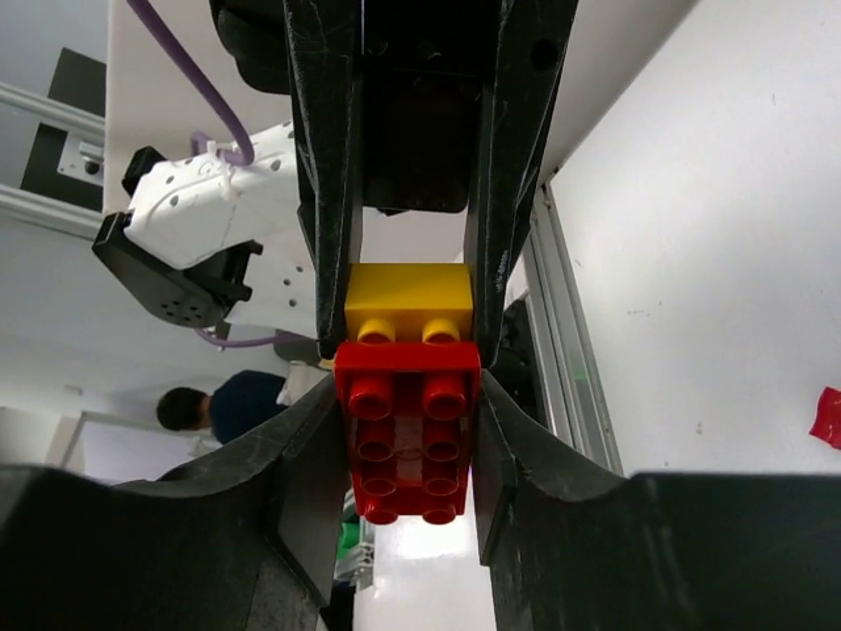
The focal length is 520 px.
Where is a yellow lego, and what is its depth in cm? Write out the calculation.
Pixel: (398, 301)
Endpoints: (346, 303), (472, 303)
Span in the image = 472 - 346 = 126 px
True span: about 3.1 cm
Depth = focal length * true span / span in the image = 520 * 3.1 / 126 = 12.8 cm
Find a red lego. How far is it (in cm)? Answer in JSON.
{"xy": [408, 393], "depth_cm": 12.2}
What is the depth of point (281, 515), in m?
0.074
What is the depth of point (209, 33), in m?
0.529
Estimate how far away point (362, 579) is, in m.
0.860
